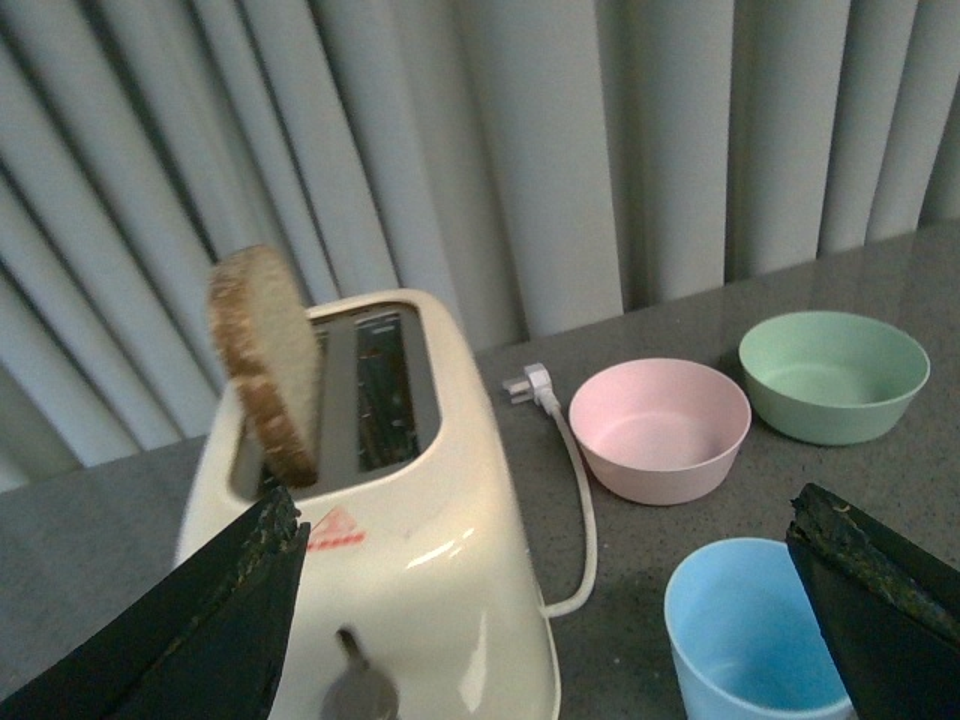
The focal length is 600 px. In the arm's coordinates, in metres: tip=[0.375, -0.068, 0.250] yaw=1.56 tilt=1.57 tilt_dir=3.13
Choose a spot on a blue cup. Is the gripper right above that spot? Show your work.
Blue cup: pixel (728, 591)
Going straight down, the gripper lands: below the image
Error right in the image ≈ 0.081 m
Error up in the image ≈ 0.108 m
Image right, in the arm's axes = (cos(yaw), sin(yaw)) = (cos(1.56), sin(1.56)) = (0.011, 1.000)
Image up, in the arm's axes = (-sin(yaw), cos(yaw)) = (-1.000, 0.011)
Move = error right × image right + error up × image up = 0.081 × (0.011, 1.000) + 0.108 × (-1.000, 0.011) = (-0.107, 0.082) m
Goal = tip + move = (0.375, -0.068) + (-0.107, 0.082) = (0.268, 0.014) m
Length of the move = √((-0.107)² + 0.082²) = 0.135 m
Lined up (within 0.02 m)? 0.135 ≥ 0.02, so no
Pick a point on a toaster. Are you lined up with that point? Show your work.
Toaster: pixel (417, 569)
Going straight down, the gripper lands: below the image
Error right in the image ≈ -0.042 m
Error up in the image ≈ 0.057 m
Image right, in the arm's axes = (cos(yaw), sin(yaw)) = (cos(1.56), sin(1.56)) = (0.011, 1.000)
Image up, in the arm's axes = (-sin(yaw), cos(yaw)) = (-1.000, 0.011)
Move = error right × image right + error up × image up = -0.042 × (0.011, 1.000) + 0.057 × (-1.000, 0.011) = (-0.057, -0.041) m
Goal = tip + move = (0.375, -0.068) + (-0.057, -0.041) = (0.318, -0.109) m
Length of the move = √((-0.057)² + (-0.041)²) = 0.070 m
Lined up (within 0.02 m)? 0.070 ≥ 0.02, so no
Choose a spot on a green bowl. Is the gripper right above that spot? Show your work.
Green bowl: pixel (834, 378)
Going straight down, the gripper lands: below the image
Error right in the image ≈ 0.235 m
Error up in the image ≈ 0.311 m
Image right, in the arm's axes = (cos(yaw), sin(yaw)) = (cos(1.56), sin(1.56)) = (0.011, 1.000)
Image up, in the arm's axes = (-sin(yaw), cos(yaw)) = (-1.000, 0.011)
Move = error right × image right + error up × image up = 0.235 × (0.011, 1.000) + 0.311 × (-1.000, 0.011) = (-0.308, 0.238) m
Goal = tip + move = (0.375, -0.068) + (-0.308, 0.238) = (0.067, 0.170) m
Length of the move = √((-0.308)² + 0.238²) = 0.389 m
Lined up (within 0.02 m)? 0.389 ≥ 0.02, so no
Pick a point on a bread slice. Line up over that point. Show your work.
Bread slice: pixel (264, 341)
Going straight down, the gripper lands: below the image
Error right in the image ≈ -0.104 m
Error up in the image ≈ 0.143 m
Image right, in the arm's axes = (cos(yaw), sin(yaw)) = (cos(1.56), sin(1.56)) = (0.011, 1.000)
Image up, in the arm's axes = (-sin(yaw), cos(yaw)) = (-1.000, 0.011)
Move = error right × image right + error up × image up = -0.104 × (0.011, 1.000) + 0.143 × (-1.000, 0.011) = (-0.144, -0.102) m
Goal = tip + move = (0.375, -0.068) + (-0.144, -0.102) = (0.231, -0.170) m
Length of the move = √((-0.144)² + (-0.102)²) = 0.176 m
Lined up before moving (within 0.02 m)? 0.176 ≥ 0.02, so no
